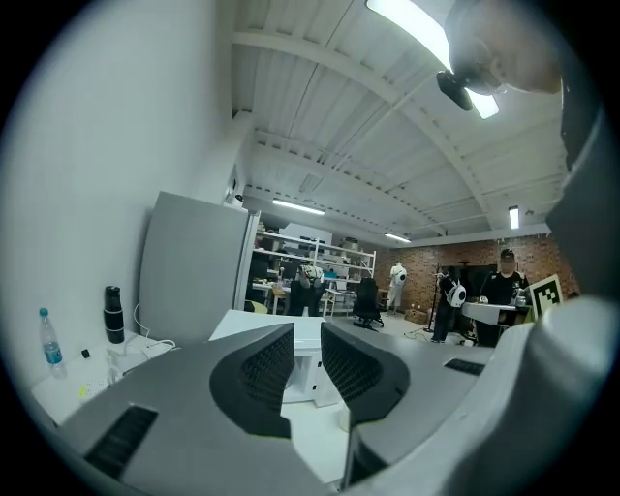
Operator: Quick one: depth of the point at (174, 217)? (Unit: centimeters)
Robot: I'd say 54 cm.
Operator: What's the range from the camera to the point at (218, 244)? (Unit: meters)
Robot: Roughly 0.65 m.
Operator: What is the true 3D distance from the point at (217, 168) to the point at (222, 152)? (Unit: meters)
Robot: I'd say 0.19 m.
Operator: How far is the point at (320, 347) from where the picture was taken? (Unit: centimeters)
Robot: 40 cm.
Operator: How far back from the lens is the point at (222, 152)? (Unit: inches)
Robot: The camera is 46 in from the point at (222, 152).
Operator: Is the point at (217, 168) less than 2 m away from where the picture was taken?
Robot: Yes
